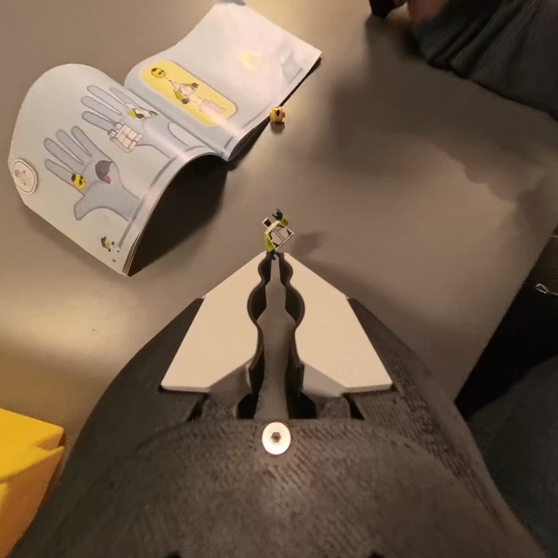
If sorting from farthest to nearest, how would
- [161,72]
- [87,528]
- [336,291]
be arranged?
[161,72]
[336,291]
[87,528]

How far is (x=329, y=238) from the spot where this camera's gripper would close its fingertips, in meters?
0.048

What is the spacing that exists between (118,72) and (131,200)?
139mm

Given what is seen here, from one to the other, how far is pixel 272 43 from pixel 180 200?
16.5 cm

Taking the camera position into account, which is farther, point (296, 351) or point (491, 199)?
point (491, 199)

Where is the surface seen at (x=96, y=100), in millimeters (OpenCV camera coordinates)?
(-112, -110, 144)

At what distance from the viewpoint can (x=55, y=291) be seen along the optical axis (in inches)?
6.27

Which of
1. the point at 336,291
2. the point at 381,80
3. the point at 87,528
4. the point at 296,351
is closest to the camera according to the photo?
the point at 87,528

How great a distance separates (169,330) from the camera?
0.081 m

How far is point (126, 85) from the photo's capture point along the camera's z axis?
18.2 cm

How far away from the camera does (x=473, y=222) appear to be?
0.186 meters

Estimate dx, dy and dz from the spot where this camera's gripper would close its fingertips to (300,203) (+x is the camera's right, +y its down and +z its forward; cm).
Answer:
(1.6, -4.4, 3.0)

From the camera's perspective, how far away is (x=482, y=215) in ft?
0.616

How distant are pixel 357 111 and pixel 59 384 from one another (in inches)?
11.78

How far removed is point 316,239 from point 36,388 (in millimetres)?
209

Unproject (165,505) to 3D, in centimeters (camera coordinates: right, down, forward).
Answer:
(-2.0, 4.0, 4.1)

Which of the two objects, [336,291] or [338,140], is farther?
[338,140]

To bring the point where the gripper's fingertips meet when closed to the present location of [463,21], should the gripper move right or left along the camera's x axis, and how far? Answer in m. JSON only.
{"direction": "right", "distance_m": 0.142}

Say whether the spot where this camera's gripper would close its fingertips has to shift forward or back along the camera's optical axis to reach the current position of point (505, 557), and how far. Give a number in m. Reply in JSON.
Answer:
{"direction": "back", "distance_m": 0.115}

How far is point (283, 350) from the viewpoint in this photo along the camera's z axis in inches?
6.34

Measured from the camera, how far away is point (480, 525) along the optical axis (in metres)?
0.040

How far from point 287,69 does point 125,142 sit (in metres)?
0.152

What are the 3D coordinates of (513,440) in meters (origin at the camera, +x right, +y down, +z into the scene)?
(0.186, 0.128, 0.186)

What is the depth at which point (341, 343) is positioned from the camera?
0.253ft

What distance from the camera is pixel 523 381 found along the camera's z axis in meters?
0.206

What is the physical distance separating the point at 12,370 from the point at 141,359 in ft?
0.501
